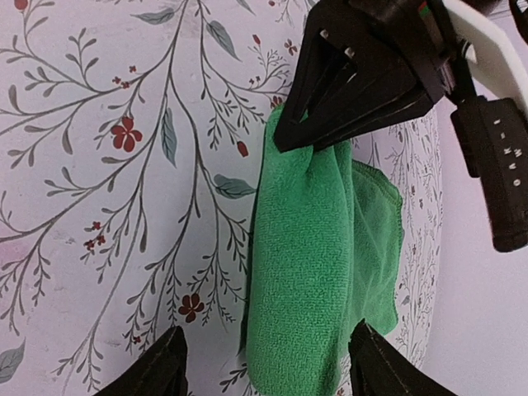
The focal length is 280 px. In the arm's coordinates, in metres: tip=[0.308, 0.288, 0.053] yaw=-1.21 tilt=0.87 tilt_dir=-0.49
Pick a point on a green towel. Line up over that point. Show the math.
Green towel: pixel (327, 238)
Spot straight below the gripper: (200, 308)
Offset right in the picture ≈ 0.036 m
Offset up in the picture ≈ 0.036 m
Picture right, in the arm's axes = (cos(yaw), sin(yaw)) = (cos(-1.21), sin(-1.21)) = (0.353, -0.936)
Picture up, in the arm's axes = (-sin(yaw), cos(yaw)) = (0.936, 0.353)
Move = offset right · picture right + offset up · picture up = 0.036 · (0.353, -0.936) + 0.036 · (0.936, 0.353) = (0.046, -0.021) m
Target = tip + move = (0.308, 0.288) + (0.046, -0.021) = (0.354, 0.267) m
Length of the move = √(0.046² + (-0.021)²) = 0.051 m
Lined up already (within 0.02 m)? 0.051 ≥ 0.02, so no
